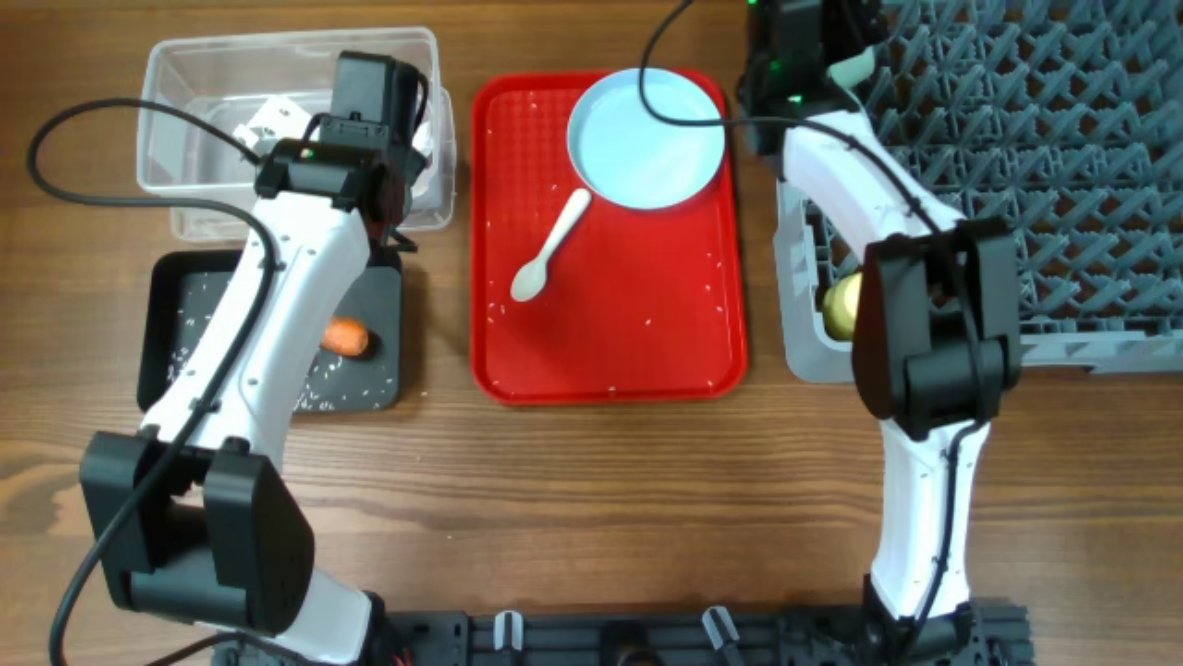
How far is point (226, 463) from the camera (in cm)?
41.4
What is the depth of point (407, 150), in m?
0.75
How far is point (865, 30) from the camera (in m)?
0.81
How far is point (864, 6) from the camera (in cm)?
79.2
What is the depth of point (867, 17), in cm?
79.7
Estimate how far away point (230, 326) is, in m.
0.47
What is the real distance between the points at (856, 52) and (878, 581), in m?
0.48
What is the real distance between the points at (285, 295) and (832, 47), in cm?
58.3
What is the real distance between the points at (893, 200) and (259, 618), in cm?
47.5
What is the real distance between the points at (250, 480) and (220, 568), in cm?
6.0
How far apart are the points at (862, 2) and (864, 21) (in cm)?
1.8
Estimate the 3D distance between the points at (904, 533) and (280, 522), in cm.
44.7
